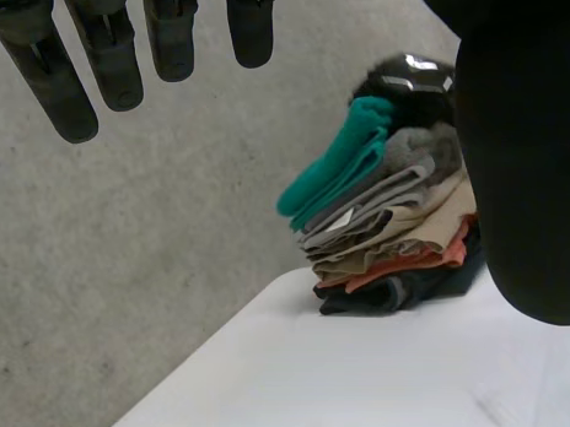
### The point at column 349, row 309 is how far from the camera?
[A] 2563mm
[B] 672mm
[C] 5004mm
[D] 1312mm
B

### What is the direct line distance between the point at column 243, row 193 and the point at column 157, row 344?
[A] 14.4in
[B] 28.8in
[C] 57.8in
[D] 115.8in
A

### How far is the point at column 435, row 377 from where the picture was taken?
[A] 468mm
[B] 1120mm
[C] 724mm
A

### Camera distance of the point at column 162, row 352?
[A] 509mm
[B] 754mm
B

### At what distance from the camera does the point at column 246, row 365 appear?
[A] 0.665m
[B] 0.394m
A

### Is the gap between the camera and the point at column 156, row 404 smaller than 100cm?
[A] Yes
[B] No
A

